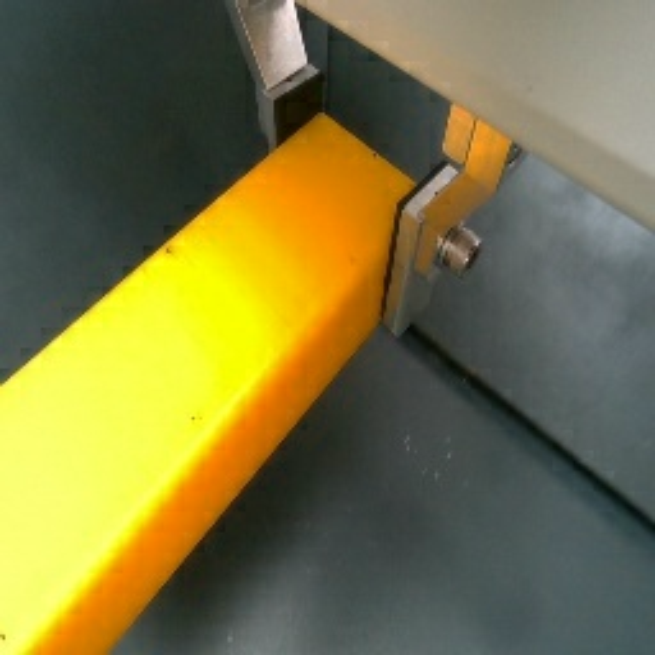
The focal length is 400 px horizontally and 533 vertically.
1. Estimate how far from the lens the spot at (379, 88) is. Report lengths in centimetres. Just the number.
27.6
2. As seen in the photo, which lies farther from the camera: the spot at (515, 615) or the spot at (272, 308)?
spot at (515, 615)
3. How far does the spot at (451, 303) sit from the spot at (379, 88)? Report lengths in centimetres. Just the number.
12.2
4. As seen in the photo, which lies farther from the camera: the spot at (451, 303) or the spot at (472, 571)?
spot at (451, 303)
